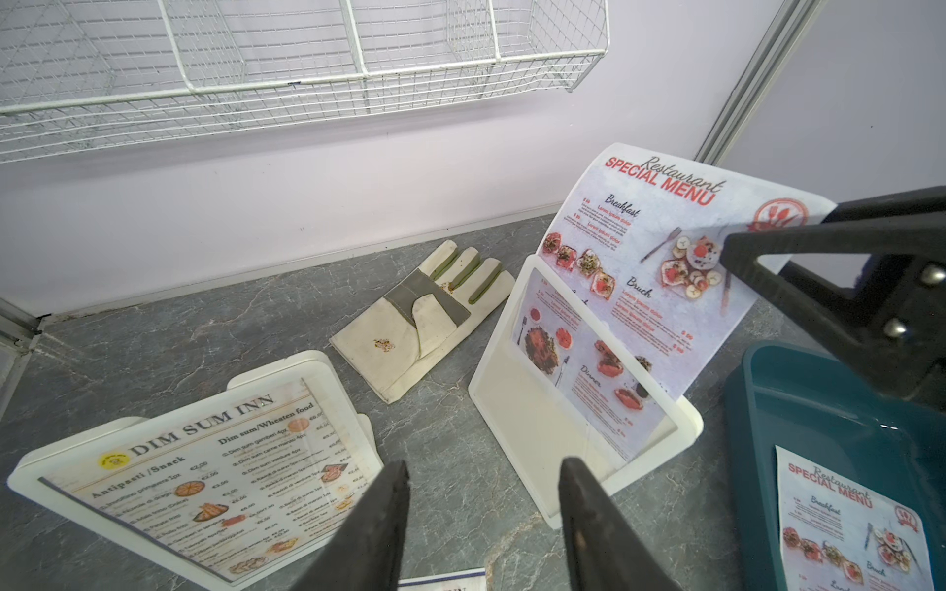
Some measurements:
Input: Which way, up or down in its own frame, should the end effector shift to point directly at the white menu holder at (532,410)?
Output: down
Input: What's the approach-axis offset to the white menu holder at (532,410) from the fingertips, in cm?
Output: 17.1
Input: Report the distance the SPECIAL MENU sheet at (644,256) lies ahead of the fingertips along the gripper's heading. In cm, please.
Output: 13.3
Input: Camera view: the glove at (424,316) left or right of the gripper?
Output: left
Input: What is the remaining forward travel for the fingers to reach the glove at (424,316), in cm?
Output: 35.4
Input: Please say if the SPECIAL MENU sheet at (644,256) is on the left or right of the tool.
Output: right
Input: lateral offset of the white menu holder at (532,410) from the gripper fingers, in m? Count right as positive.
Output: 0.053
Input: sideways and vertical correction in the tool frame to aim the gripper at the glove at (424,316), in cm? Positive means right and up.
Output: (-7.6, -16.2)
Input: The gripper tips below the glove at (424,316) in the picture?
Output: yes
